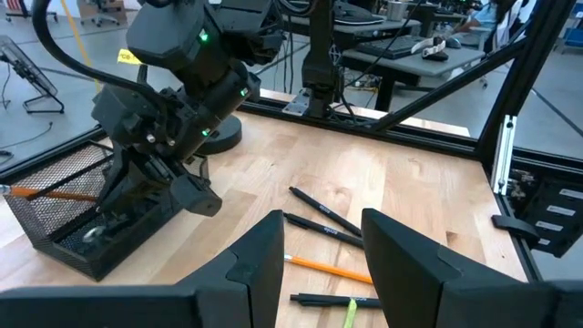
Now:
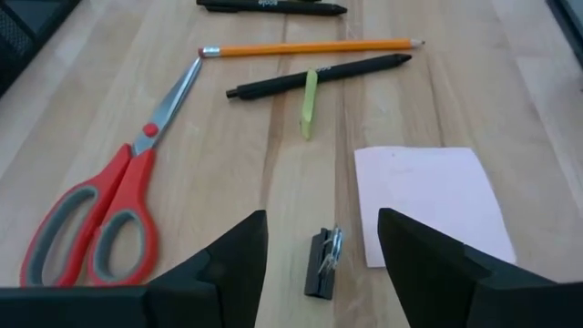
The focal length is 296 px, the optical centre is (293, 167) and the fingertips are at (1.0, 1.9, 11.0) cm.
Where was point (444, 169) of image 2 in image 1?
out of view
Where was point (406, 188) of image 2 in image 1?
out of view
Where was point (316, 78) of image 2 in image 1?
[355, 309]
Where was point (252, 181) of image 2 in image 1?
out of view
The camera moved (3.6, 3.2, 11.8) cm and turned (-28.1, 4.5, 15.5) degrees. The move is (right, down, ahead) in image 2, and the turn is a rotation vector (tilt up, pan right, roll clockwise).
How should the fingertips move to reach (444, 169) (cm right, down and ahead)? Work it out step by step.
Same point in image 1: out of view, so can't triangulate
Depth ≈ 18.1 cm
Right of the camera = (x - centre x) * depth / focal length = (444 - 293) * 18.1 / 296 = 9.2 cm
Down from the camera = (y - centre y) * depth / focal length = (169 - 167) * 18.1 / 296 = 0.1 cm
Offset = (right, down, depth) - fingertips = (9.2, 0.1, 18.1) - (1.0, 1.9, 11.0) = (8.2, -1.8, 7.1) cm
Would closing now pinch that exact spot? no
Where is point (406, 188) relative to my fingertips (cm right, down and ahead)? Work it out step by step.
Same point in image 1: out of view, so can't triangulate
Depth ≈ 17.7 cm
Right of the camera = (x - centre x) * depth / focal length = (406 - 293) * 17.7 / 296 = 6.8 cm
Down from the camera = (y - centre y) * depth / focal length = (188 - 167) * 17.7 / 296 = 1.3 cm
Offset = (right, down, depth) - fingertips = (6.8, 1.3, 17.7) - (1.0, 1.9, 11.0) = (5.8, -0.6, 6.7) cm
Would closing now pinch that exact spot? no
